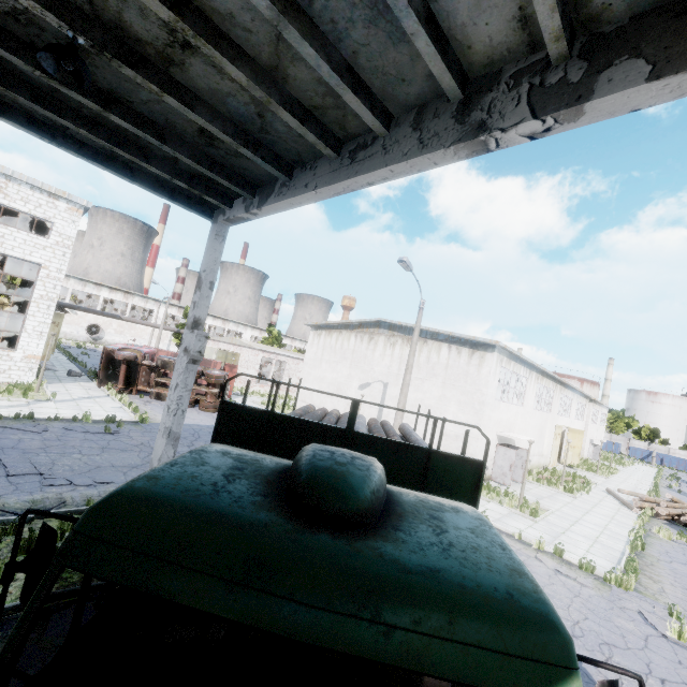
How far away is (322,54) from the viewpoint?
13.1 ft

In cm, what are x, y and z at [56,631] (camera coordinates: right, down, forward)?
(-426, 427, 509)

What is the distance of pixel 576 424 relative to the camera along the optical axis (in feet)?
128

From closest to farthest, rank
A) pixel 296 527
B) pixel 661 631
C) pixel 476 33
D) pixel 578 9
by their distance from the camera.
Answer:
pixel 296 527 → pixel 578 9 → pixel 476 33 → pixel 661 631

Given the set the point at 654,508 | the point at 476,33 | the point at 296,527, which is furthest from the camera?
the point at 654,508

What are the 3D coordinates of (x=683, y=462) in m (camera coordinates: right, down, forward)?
(60.73, 21.20, 61.41)

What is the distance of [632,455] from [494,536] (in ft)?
282

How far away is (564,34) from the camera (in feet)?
10.4

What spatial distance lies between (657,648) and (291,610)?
11.3 m

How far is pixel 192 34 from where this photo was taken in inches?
155

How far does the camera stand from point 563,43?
3238mm

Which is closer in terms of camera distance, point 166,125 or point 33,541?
point 166,125

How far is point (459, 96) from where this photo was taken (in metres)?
4.15

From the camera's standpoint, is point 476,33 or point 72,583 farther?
point 72,583

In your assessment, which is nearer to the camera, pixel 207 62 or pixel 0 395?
pixel 207 62

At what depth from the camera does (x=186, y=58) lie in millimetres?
4590

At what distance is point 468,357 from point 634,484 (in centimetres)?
2710

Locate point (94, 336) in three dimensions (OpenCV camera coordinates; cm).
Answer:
(-3983, -112, 5506)

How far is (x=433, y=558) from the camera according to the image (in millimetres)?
2096

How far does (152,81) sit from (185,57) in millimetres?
583

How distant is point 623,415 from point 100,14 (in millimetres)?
100107

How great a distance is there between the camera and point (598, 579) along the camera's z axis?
10.9 m

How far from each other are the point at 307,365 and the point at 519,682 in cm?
2900
